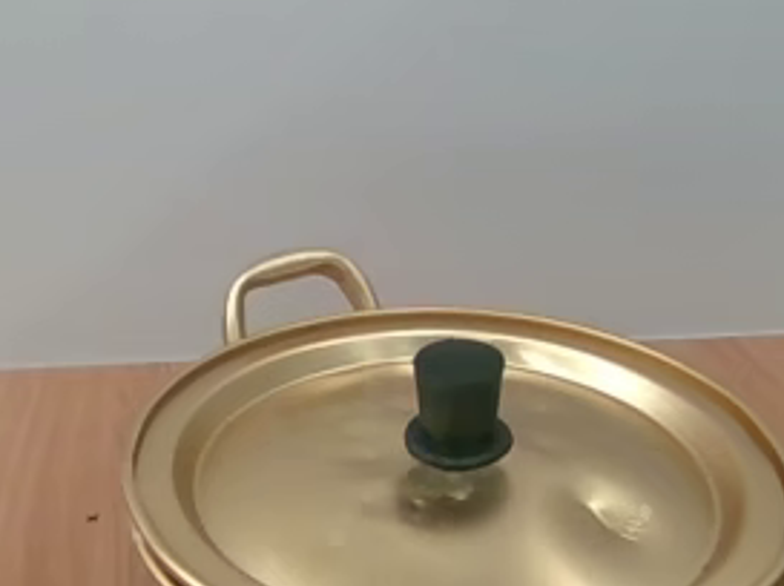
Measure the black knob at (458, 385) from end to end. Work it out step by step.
Actual size ≈ 3.2 cm
Edge pixels: (458, 340), (458, 469)
Apparent size = 469 - 340 = 129 px
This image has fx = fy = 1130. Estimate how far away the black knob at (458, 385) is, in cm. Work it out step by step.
Depth = focal length · actual size / apparent size = 1130 · 3.2 / 129 = 28.0 cm
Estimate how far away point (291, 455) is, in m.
0.297
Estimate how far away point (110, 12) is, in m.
0.423
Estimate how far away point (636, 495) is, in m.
0.277
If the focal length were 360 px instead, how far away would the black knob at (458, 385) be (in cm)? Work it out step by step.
Depth = focal length · actual size / apparent size = 360 · 3.2 / 129 = 8.9 cm
